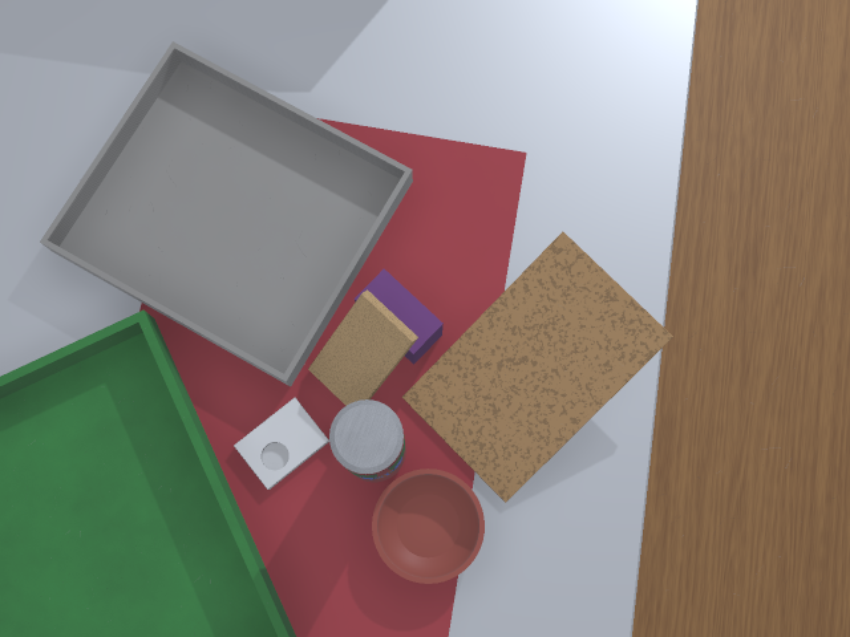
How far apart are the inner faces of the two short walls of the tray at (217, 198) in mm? ~232 mm
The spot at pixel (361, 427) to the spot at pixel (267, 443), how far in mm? ~152 mm
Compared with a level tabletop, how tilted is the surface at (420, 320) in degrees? ~0 degrees
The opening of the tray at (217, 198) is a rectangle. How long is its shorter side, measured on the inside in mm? ~201 mm
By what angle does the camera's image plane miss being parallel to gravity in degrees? ~78 degrees
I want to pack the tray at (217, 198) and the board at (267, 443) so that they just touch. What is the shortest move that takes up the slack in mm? ~11 mm
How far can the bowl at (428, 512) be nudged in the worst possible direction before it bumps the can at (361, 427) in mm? ~5 mm
